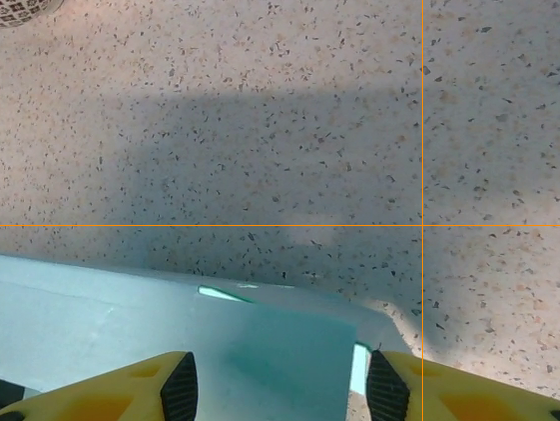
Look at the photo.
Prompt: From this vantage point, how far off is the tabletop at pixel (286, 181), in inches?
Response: 8.5 inches

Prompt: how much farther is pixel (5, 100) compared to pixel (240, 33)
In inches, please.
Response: 4.2 inches

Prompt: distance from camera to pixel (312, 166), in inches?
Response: 8.2 inches

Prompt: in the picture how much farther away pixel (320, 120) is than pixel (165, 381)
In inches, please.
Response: 5.3 inches

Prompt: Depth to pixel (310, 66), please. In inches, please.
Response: 8.2 inches

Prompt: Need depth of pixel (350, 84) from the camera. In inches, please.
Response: 7.8 inches

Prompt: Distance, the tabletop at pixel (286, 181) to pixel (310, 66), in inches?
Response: 2.4 inches

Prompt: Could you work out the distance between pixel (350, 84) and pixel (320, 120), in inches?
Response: 0.9 inches

